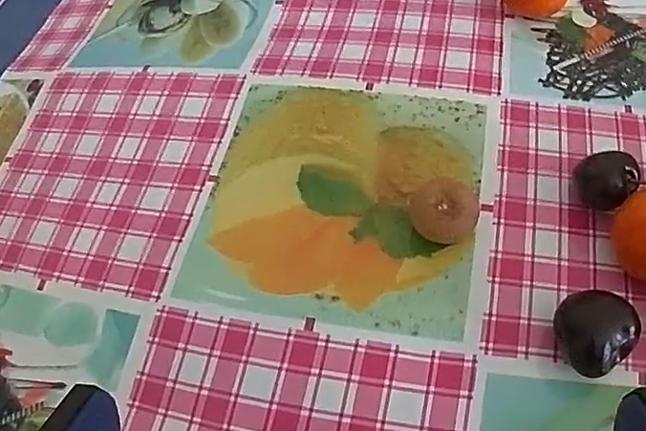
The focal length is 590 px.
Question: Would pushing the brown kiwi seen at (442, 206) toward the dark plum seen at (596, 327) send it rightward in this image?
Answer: yes

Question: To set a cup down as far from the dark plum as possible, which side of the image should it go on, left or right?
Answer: left

